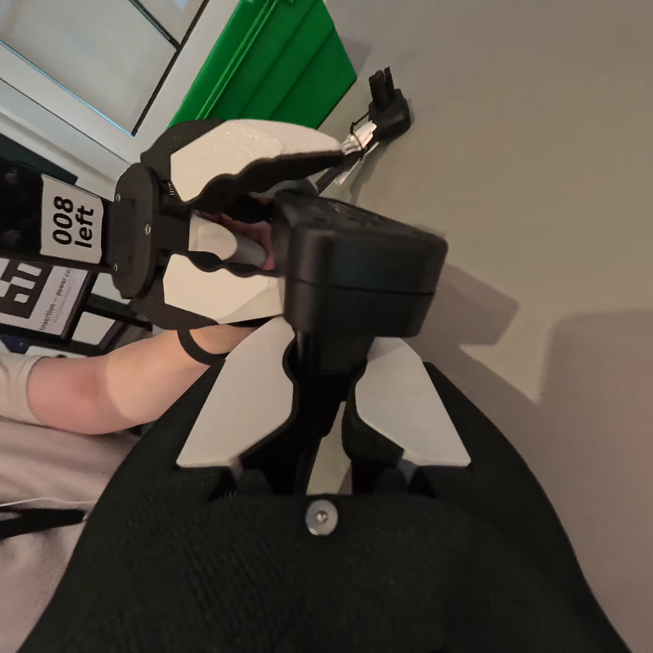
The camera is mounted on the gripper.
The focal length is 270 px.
**Along the viewing direction, how far away is point (325, 224)?**
approx. 6.2 cm

**the depth at point (528, 491)?**
approx. 5.8 cm

**Point (476, 541) — depth?**
approx. 4.7 cm

**Give me the range from the camera to point (551, 398).**
approx. 12.2 cm

**I need to know which of point (332, 107) and point (541, 157) is farther from the camera.**
point (332, 107)

**What depth does the camera see point (409, 76) at?**
approx. 25.6 cm

